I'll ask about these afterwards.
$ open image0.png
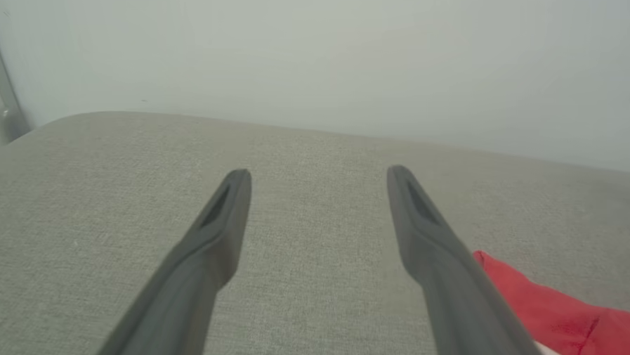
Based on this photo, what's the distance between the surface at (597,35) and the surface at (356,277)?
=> I'd say 60.4 cm.
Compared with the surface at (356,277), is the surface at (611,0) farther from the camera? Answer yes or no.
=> Yes.
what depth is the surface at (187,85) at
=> Depth: 66.6 cm.
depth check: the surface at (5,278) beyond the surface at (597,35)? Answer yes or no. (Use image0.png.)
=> No.
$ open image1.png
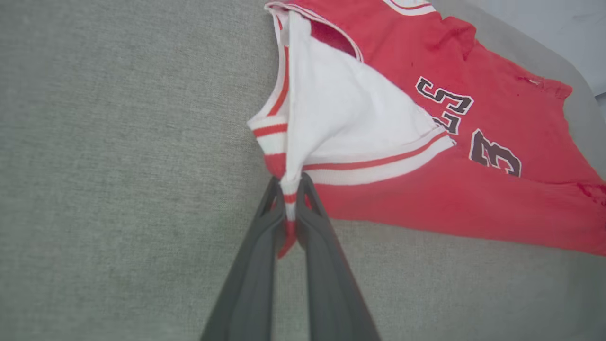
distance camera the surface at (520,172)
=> That's 25.2 cm.
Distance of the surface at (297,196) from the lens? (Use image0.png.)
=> Close to 34.5 cm.
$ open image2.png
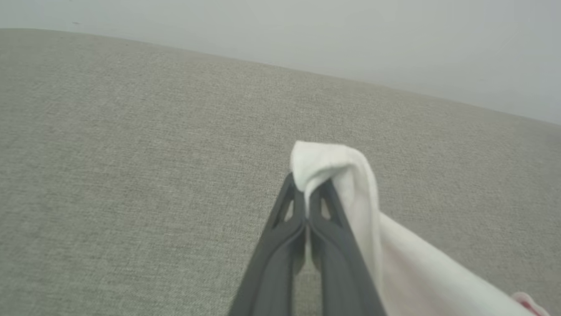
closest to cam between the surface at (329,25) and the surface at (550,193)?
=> the surface at (550,193)
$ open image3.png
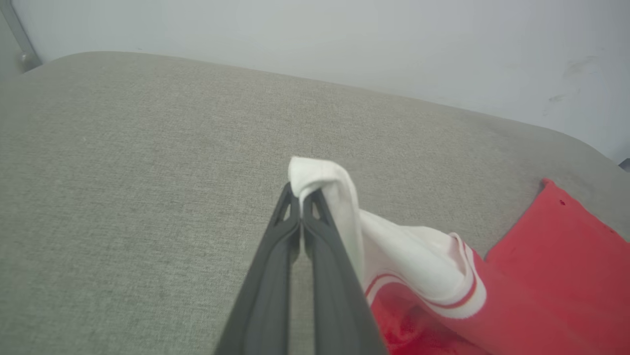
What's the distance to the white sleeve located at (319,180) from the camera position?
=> Its depth is about 9.4 cm.
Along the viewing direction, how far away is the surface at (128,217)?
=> The surface at (128,217) sits about 17.9 cm away.
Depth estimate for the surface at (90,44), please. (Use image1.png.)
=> Maybe 15.5 cm.
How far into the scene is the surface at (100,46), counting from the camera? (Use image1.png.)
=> Looks like 15.7 cm.
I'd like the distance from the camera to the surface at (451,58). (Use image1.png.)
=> It's 26.0 cm away.
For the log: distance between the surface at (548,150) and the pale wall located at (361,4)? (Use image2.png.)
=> Around 35.1 cm.
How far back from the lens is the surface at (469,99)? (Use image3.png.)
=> The surface at (469,99) sits about 66.6 cm away.
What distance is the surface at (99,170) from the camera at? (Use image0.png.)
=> Roughly 36.7 cm.
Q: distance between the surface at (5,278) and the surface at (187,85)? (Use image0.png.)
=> The distance is about 48.4 cm.
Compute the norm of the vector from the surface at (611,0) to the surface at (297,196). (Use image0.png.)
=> They're about 60.3 cm apart.
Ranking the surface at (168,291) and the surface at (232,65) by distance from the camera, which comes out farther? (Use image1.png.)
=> The surface at (232,65) is further.
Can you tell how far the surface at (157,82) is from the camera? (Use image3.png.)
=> 32.5 cm or so.
